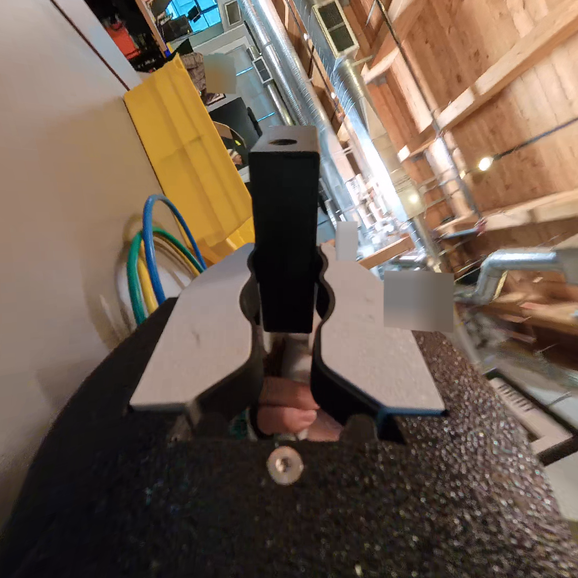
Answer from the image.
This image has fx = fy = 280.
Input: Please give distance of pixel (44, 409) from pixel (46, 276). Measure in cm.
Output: Close to 6.0 centimetres.
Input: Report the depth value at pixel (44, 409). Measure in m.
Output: Roughly 0.103 metres from the viewpoint.
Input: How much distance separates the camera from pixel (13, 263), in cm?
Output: It's 11.5 centimetres away.
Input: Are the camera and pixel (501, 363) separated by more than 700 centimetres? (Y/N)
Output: N
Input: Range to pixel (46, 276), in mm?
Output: The camera is 129 millimetres from pixel (46, 276).
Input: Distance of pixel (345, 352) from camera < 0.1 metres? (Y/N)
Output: Y
